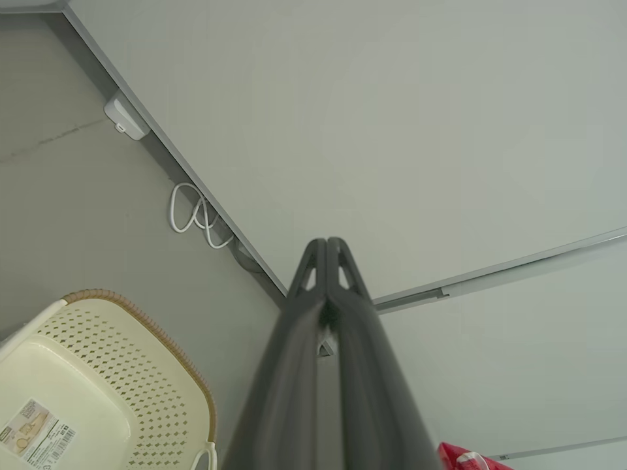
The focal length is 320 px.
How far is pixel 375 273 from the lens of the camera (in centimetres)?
87.6

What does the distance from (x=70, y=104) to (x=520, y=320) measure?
4.034ft

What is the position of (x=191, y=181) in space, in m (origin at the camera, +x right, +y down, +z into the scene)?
(-0.320, -0.141, 0.856)

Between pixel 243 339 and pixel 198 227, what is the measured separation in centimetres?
30.9

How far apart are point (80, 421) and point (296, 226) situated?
1.768 ft

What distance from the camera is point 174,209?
0.77m

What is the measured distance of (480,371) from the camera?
1062 mm

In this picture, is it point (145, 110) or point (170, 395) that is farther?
point (145, 110)

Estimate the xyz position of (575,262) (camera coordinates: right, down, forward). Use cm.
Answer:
(67.4, 7.1, 75.9)

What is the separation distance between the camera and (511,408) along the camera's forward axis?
1.16 meters

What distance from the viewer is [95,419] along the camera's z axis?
472 mm

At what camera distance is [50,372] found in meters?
0.44

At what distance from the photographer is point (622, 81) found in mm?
525

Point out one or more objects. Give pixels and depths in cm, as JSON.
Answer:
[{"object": "basket", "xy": [113, 371], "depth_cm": 48.5}]

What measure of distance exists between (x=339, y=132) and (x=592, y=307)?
2.828 ft

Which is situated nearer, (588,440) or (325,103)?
(325,103)

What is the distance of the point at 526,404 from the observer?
1.14m
